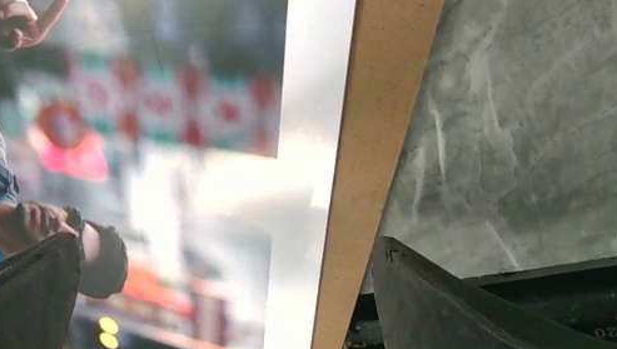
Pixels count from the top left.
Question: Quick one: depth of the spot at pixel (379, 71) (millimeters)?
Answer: I'd say 146mm.

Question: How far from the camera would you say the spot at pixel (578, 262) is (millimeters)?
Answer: Its depth is about 160mm.

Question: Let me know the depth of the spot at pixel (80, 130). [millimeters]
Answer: That's 174mm.

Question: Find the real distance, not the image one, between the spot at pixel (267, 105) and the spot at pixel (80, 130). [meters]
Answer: approx 0.066m

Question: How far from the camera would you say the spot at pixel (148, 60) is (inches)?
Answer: Estimated at 6.2in.

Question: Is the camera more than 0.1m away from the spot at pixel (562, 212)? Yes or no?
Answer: yes

